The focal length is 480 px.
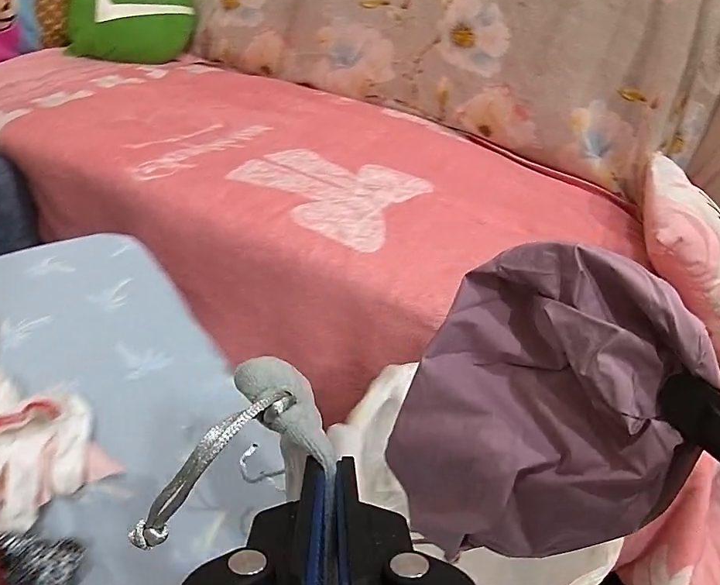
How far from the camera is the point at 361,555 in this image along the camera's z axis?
8.0cm

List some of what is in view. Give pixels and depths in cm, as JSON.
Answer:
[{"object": "grey drawstring pouch", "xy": [297, 431], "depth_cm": 11.4}]

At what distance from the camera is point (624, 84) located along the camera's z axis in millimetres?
812

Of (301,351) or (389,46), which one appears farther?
(389,46)

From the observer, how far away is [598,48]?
0.792 meters

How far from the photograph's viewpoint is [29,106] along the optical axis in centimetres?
64.4

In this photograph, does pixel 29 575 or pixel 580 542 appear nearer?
pixel 580 542

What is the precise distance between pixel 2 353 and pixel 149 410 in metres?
0.145

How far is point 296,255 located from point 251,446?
22.0 centimetres

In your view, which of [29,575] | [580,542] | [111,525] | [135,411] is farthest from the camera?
[135,411]

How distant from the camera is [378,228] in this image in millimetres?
547

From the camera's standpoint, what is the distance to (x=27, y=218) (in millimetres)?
662

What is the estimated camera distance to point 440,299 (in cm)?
46.7

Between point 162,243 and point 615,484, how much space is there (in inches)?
20.35

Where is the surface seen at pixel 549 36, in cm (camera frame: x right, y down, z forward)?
(38.6, -53.0, 81.8)

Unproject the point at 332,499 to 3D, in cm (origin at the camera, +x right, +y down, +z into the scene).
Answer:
(-0.6, 4.7, 10.1)

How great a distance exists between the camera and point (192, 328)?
1.313 ft

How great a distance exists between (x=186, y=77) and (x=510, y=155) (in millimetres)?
730
